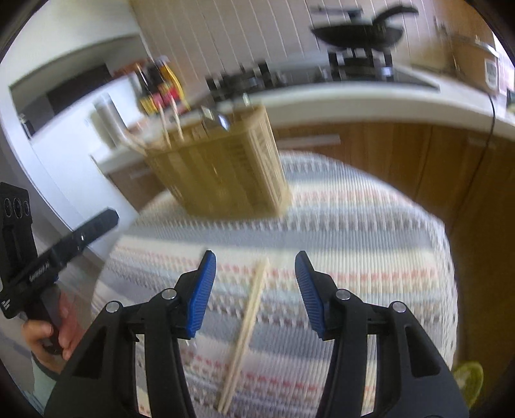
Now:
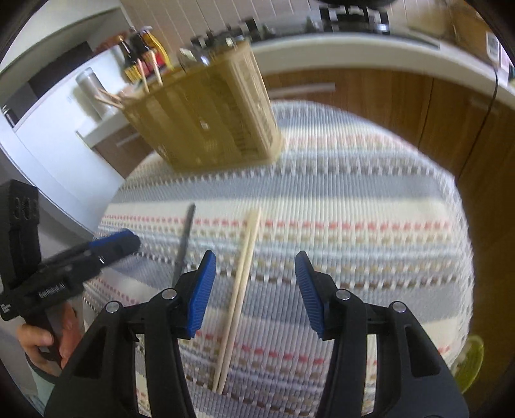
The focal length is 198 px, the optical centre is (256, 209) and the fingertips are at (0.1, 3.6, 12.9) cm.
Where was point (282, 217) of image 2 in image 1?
[287, 268]
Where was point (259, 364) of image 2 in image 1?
[261, 389]
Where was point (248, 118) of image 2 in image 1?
[260, 179]
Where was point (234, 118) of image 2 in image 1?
[247, 177]
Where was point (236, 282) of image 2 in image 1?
[245, 322]
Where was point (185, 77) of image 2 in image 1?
[207, 142]
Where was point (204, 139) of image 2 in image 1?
[218, 185]
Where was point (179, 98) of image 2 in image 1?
[200, 157]
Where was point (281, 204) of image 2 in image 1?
[286, 256]
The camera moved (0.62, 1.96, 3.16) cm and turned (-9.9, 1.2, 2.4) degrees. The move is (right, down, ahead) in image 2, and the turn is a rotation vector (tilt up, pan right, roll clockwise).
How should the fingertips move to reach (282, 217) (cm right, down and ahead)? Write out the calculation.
Match in image 1: (287, 268)
Lens distortion: too large to triangulate
Depth by eye ≈ 19.9 cm
Right of the camera = (x - centre x) * depth / focal length = (282 - 256) * 19.9 / 198 = 2.6 cm
Down from the camera = (y - centre y) * depth / focal length = (217 - 209) * 19.9 / 198 = 0.8 cm
From the fingertips = (right, down, depth) - fingertips = (2.6, 0.8, 19.9) - (0.1, 3.6, 12.9) = (2.5, -2.8, 7.0) cm
If I closed now, would that point be between the fingertips? no
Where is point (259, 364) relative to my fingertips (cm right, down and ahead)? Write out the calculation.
Match in image 1: (261, 389)
Lens distortion: too large to triangulate
Depth by eye ≈ 13.1 cm
Right of the camera ≈ 0.3 cm
Down from the camera ≈ 13.2 cm
From the fingertips = (right, down, depth) - fingertips = (0.3, 13.2, 13.1) - (0.1, 3.6, 12.9) = (0.2, 9.6, 0.2) cm
If I closed now, would that point be between the fingertips? no
